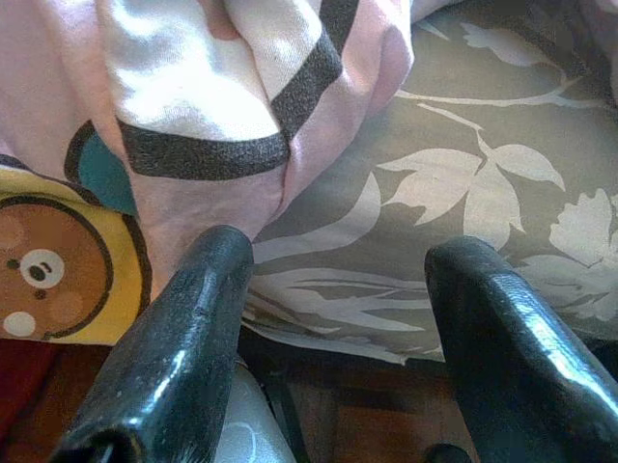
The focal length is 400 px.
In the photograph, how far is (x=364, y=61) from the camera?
0.112 meters

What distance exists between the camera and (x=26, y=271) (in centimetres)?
13.4

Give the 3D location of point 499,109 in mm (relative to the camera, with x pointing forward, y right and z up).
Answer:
(170, 86, 53)

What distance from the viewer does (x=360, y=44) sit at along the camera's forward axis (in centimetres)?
11.0

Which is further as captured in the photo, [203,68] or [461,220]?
[461,220]

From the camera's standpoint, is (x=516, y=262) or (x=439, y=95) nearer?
(x=439, y=95)

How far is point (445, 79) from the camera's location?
6.50 inches

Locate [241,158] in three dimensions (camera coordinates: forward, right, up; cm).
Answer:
(10.0, -1.6, 1.8)

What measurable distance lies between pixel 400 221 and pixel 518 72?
0.085m

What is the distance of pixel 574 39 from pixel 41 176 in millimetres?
228

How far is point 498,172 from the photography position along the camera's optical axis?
0.173 meters

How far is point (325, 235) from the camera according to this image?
180 mm

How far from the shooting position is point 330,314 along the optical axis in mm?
249

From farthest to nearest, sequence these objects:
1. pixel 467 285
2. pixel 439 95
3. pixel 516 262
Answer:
pixel 516 262 → pixel 439 95 → pixel 467 285

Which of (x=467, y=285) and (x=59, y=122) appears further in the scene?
(x=59, y=122)

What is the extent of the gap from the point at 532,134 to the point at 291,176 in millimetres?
124

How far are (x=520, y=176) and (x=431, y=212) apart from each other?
0.045m

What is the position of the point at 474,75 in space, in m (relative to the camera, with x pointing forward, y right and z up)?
(0.168, 0.073, 0.067)

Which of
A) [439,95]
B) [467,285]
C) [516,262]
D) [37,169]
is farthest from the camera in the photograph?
[516,262]

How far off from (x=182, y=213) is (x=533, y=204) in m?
0.158

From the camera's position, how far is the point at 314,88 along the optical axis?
10.6 centimetres

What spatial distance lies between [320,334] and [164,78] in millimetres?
217

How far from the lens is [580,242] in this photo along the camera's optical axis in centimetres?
18.7
